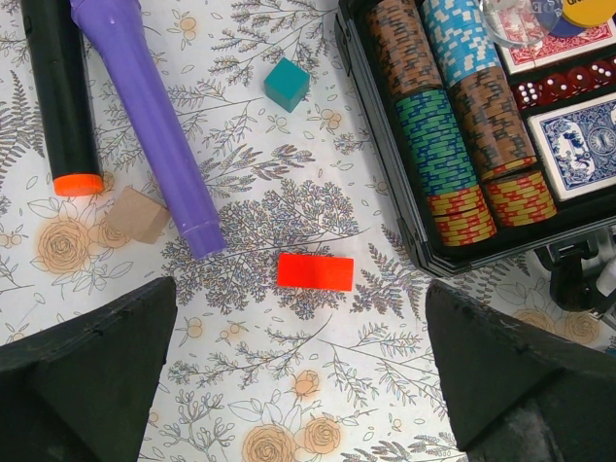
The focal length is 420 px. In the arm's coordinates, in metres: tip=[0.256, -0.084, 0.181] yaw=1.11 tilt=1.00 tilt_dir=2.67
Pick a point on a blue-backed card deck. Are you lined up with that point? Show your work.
Blue-backed card deck: at (599, 141)
Where the gripper would land, going straight down: (296, 287)
Offset right in the image ≈ 0.223 m
Offset up in the image ≈ 0.108 m
Image right, in the arm's axes = (cos(yaw), sin(yaw)) = (cos(1.11), sin(1.11)) = (0.445, 0.896)
Image up, in the arm's axes = (-sin(yaw), cos(yaw)) = (-0.896, 0.445)
Move = offset right × image right + offset up × image up = 0.223 × (0.445, 0.896) + 0.108 × (-0.896, 0.445) = (0.002, 0.248) m
Goal = tip + move = (0.256, -0.084) + (0.002, 0.248) = (0.258, 0.164) m
Length of the move = √(0.002² + 0.248²) = 0.248 m
Lined up (within 0.02 m)? 0.248 ≥ 0.02, so no
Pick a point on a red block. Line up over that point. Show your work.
Red block: at (317, 272)
Where the gripper would land, going straight down: (296, 287)
Offset right in the image ≈ 0.016 m
Offset up in the image ≈ 0.011 m
Image right, in the arm's axes = (cos(yaw), sin(yaw)) = (cos(1.11), sin(1.11)) = (0.445, 0.896)
Image up, in the arm's axes = (-sin(yaw), cos(yaw)) = (-0.896, 0.445)
Move = offset right × image right + offset up × image up = 0.016 × (0.445, 0.896) + 0.011 × (-0.896, 0.445) = (-0.003, 0.019) m
Goal = tip + move = (0.256, -0.084) + (-0.003, 0.019) = (0.253, -0.065) m
Length of the move = √((-0.003)² + 0.019²) = 0.019 m
Lined up to begin with (within 0.02 m)? 0.019 < 0.02, so yes
